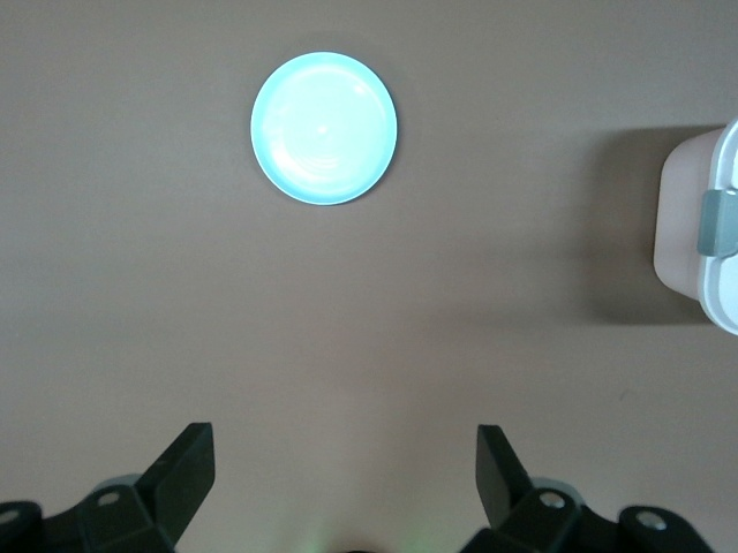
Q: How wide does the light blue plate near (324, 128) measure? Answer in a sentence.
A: The width of the light blue plate near (324, 128) is 187 mm.
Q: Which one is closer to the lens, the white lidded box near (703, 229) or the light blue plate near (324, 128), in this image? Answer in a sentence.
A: For the white lidded box near (703, 229) versus the light blue plate near (324, 128), closer to the camera is the white lidded box.
